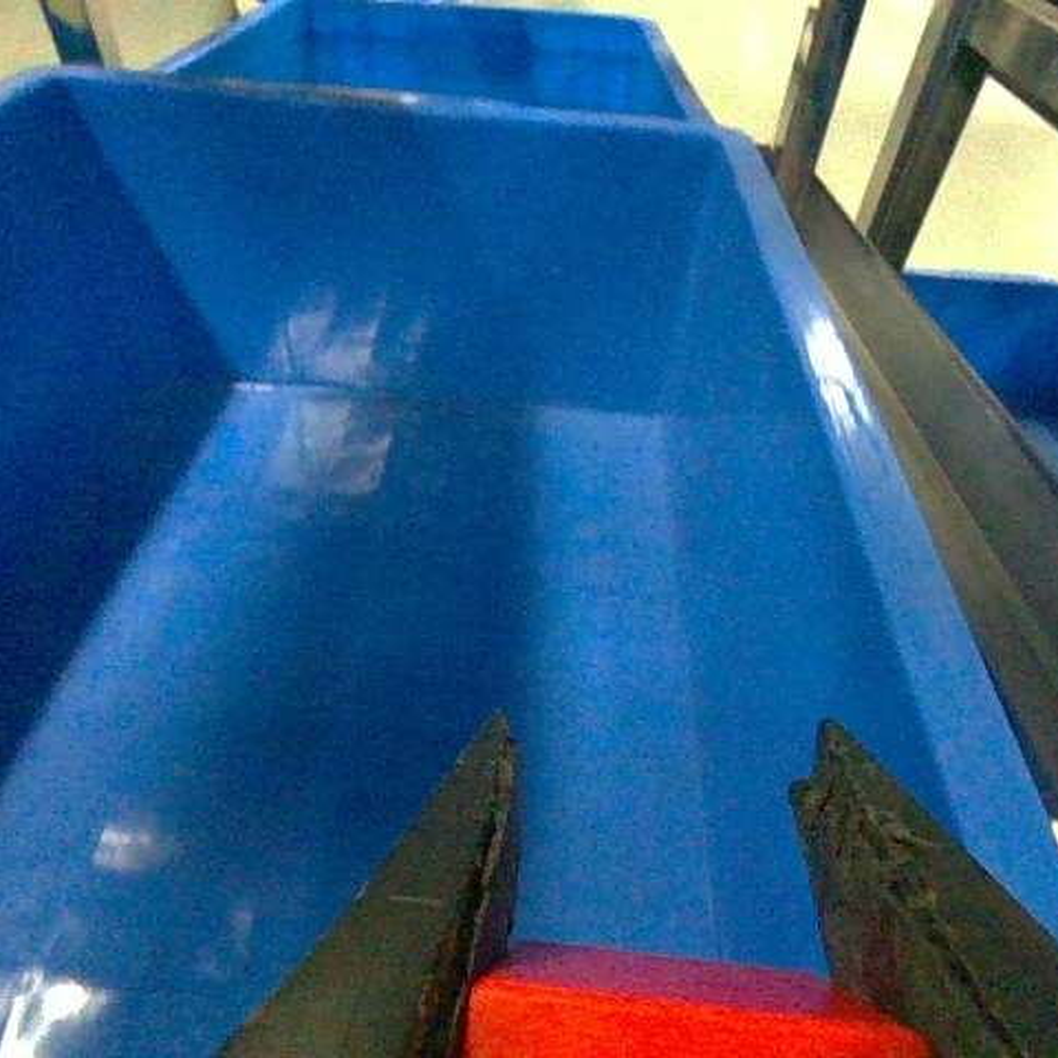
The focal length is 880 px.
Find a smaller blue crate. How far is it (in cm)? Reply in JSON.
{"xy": [558, 60], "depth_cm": 80.5}
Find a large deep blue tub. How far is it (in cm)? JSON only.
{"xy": [305, 435], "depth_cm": 49.6}
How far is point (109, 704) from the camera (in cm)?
35.0
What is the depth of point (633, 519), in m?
0.47
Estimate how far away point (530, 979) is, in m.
0.07
